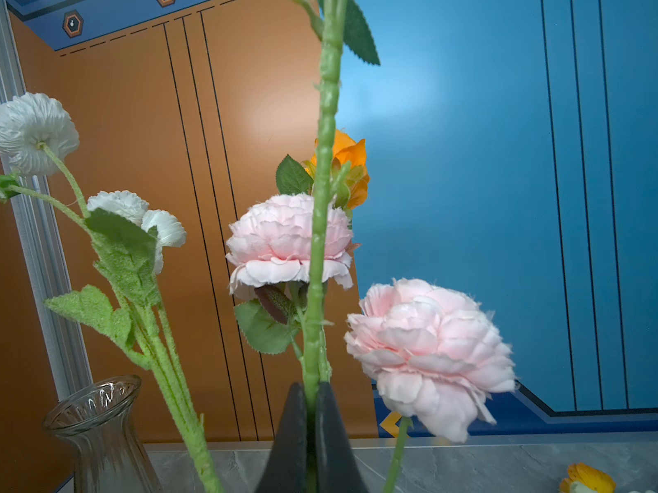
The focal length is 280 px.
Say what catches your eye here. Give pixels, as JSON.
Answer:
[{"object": "stem", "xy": [320, 256]}]

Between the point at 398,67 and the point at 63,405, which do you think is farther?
the point at 398,67

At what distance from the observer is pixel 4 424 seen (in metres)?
0.456

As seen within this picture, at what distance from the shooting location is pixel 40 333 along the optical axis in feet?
1.709

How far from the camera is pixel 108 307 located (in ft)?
0.503

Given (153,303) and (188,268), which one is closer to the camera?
(153,303)

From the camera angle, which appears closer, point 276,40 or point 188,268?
point 276,40

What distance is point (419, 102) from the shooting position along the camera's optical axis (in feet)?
1.472

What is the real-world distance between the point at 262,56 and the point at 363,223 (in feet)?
1.049

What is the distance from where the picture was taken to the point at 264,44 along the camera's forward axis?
456 millimetres

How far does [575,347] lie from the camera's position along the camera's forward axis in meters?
0.479

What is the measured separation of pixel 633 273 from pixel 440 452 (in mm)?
393

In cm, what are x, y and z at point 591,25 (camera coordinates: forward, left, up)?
(41.5, -37.6, 29.8)

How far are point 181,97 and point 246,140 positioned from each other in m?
0.144

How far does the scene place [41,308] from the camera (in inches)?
20.52

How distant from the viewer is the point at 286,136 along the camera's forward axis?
474 millimetres

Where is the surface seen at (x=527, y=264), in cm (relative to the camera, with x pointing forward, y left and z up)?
(46.9, -31.7, -2.6)

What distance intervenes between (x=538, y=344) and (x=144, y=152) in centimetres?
76.3
